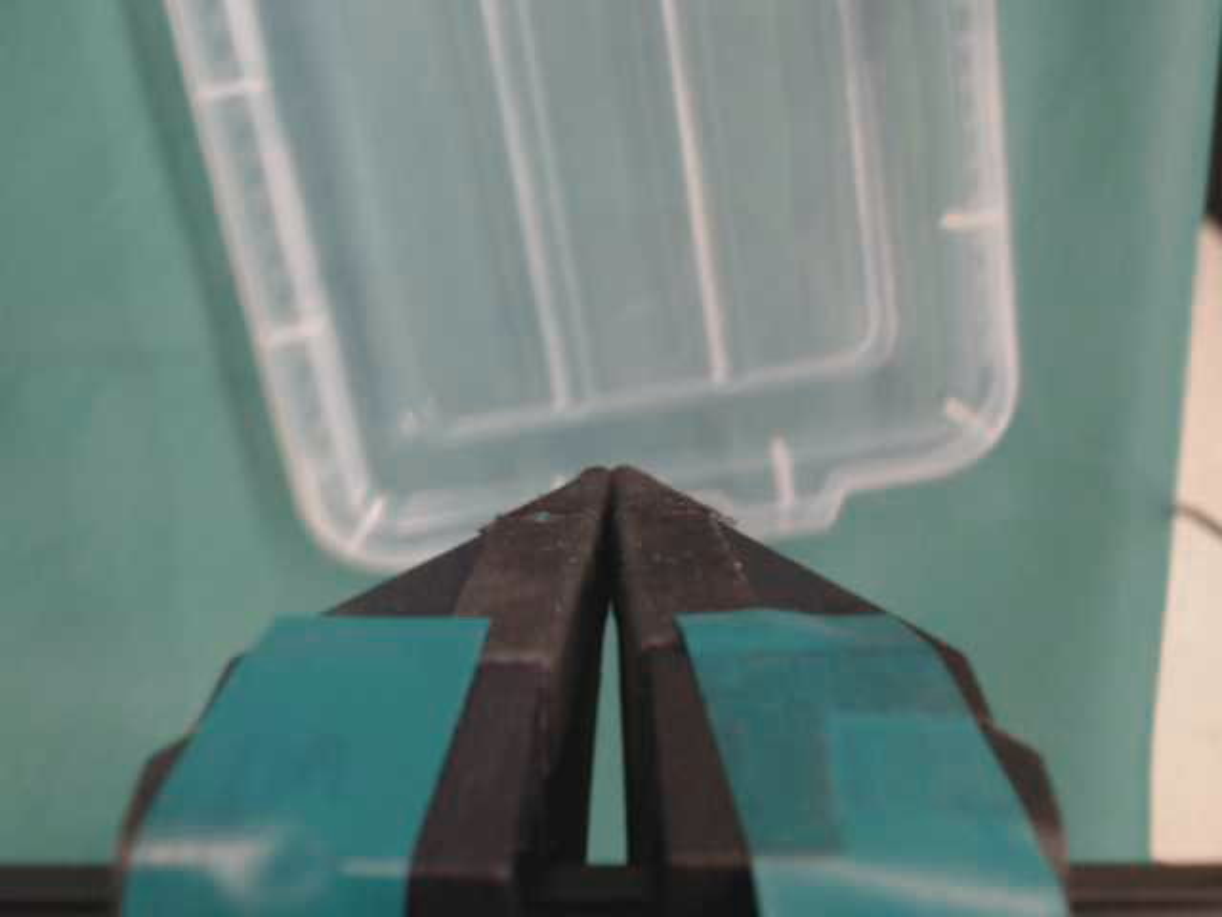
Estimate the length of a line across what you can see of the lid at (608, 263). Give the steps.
True size ≈ 20.6 cm
Edges: (241, 286), (1007, 240)
Size in the image = √((1007 − 241)² + (286 − 240)²) = 767 px
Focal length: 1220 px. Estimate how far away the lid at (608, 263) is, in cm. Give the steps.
Distance = focal length × true size / size in the image = 1220 × 20.6 / 767 = 32.8 cm
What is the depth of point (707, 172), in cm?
31.9
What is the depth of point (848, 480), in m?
0.349
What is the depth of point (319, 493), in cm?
33.4
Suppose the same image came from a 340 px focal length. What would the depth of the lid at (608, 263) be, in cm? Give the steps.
Distance = focal length × true size / size in the image = 340 × 20.6 / 767 = 9.1 cm
